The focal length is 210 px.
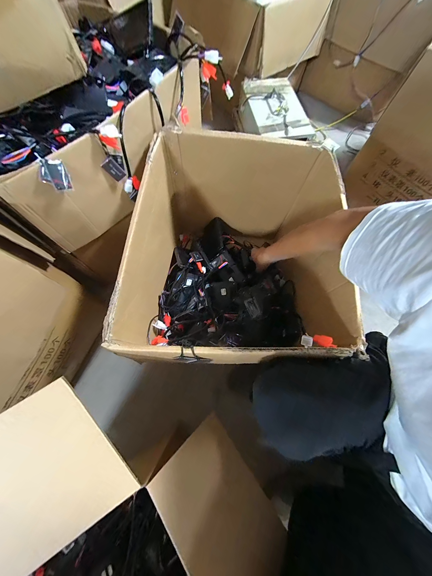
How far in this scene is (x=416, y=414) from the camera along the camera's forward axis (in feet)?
0.807

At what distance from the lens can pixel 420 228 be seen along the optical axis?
0.220 m

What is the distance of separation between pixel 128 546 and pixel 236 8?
1802mm

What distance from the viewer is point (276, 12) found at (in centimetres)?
89.9

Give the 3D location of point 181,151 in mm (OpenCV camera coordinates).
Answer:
(-95, -381, 580)

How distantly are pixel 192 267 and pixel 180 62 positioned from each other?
0.533 metres

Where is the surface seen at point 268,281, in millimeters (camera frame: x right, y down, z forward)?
(175, -21, 694)

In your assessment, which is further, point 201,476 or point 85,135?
point 85,135

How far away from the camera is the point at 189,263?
73.7 centimetres

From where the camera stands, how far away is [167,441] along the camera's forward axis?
518 millimetres

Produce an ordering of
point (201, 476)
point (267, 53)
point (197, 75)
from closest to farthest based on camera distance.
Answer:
1. point (201, 476)
2. point (197, 75)
3. point (267, 53)

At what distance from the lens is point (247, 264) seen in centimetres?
77.2

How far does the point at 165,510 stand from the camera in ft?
1.003

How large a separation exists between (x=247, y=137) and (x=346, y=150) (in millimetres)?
944

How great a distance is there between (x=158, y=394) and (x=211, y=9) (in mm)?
1489

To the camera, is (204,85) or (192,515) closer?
(192,515)

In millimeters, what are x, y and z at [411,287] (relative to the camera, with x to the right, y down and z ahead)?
(198, 0, 211)

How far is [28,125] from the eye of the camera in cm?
46.6

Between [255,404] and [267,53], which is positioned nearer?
[255,404]

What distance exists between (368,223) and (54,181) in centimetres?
57.4

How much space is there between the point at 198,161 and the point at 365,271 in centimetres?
54.8

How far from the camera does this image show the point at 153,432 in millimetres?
520

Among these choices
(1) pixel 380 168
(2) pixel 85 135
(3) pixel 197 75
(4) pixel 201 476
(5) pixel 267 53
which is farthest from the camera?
(5) pixel 267 53
